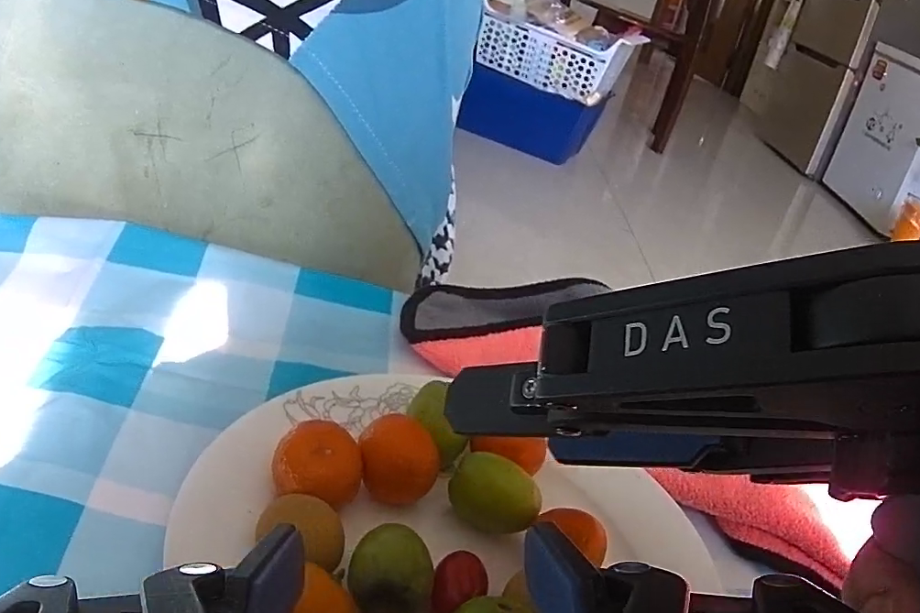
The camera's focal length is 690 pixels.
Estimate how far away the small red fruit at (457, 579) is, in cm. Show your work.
Actual span ≈ 2.0 cm
Opposite edges: (431, 597), (482, 564)
Span in the image = √((482 - 431)² + (597 - 564)²) = 61 px
Distance = focal length × actual span / span in the image = 690 × 2.0 / 61 = 22.6 cm
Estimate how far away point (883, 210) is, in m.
2.12
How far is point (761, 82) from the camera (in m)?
3.13
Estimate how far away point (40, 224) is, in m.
0.36
